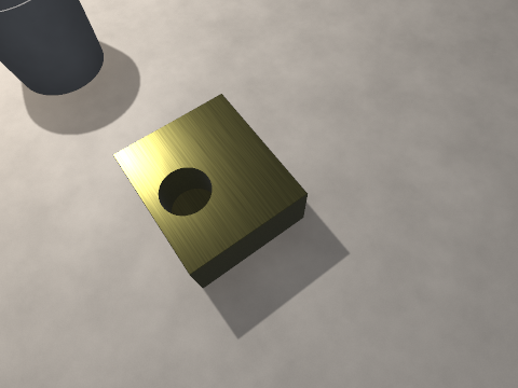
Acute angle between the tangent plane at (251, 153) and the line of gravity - 90°
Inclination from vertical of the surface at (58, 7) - 1°
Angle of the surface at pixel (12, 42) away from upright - 2°
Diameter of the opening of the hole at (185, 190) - 5 cm
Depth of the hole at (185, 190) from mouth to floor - 4 cm
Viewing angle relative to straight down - 25°
